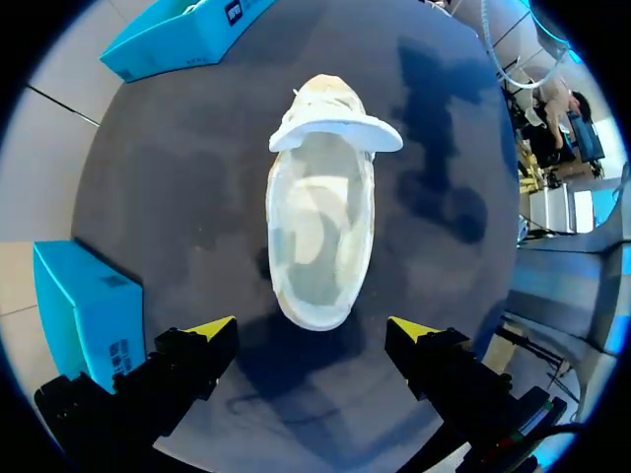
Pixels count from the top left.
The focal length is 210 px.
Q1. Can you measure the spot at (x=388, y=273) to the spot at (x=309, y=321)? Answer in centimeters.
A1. Approx. 15.8 cm.

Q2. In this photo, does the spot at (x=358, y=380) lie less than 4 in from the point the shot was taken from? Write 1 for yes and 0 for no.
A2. 0

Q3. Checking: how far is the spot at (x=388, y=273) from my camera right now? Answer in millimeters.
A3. Approx. 257 mm.

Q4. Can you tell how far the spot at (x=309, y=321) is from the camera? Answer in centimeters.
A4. Approx. 13.7 cm.

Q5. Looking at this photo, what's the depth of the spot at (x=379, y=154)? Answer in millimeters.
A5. Approx. 254 mm.

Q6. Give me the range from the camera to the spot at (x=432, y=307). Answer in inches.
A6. Approx. 10.2 in.

